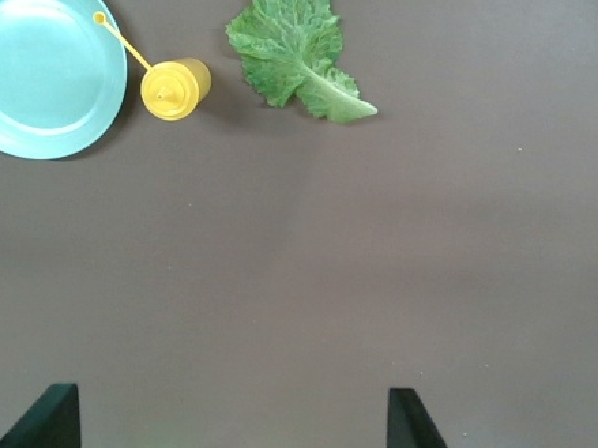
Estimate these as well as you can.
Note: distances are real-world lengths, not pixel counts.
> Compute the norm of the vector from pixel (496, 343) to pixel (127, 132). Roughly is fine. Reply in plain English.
The estimated distance from pixel (127, 132) to pixel (496, 343) is 20 inches.
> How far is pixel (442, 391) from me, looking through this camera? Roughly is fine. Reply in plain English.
In this image, the depth of pixel (442, 391) is roughly 28 inches.
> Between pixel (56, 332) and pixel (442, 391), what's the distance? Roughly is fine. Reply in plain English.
A string stretched from pixel (56, 332) to pixel (442, 391) would measure 20 inches.
